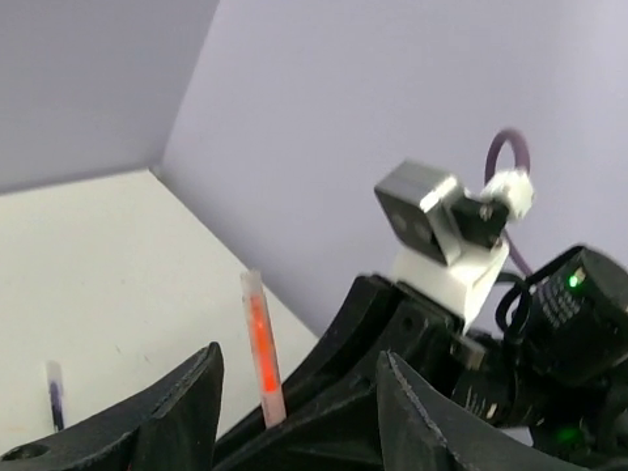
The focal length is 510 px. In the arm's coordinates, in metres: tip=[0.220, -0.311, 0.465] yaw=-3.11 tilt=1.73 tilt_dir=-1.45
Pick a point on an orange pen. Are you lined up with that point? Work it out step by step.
Orange pen: pixel (259, 356)
Going straight down, the gripper lands: below the image
Error right in the image ≈ 0.003 m
Error up in the image ≈ 0.044 m
Image right, in the arm's axes = (cos(yaw), sin(yaw)) = (cos(-3.11), sin(-3.11)) = (-1.000, -0.032)
Image up, in the arm's axes = (-sin(yaw), cos(yaw)) = (0.032, -1.000)
Move = error right × image right + error up × image up = 0.003 × (-1.000, -0.032) + 0.044 × (0.032, -1.000) = (-0.002, -0.044) m
New position = tip + move = (0.220, -0.311) + (-0.002, -0.044) = (0.218, -0.355) m
Length of the move = √((-0.002)² + (-0.044)²) = 0.044 m
Lined up (within 0.02 m)? 0.044 ≥ 0.02, so no
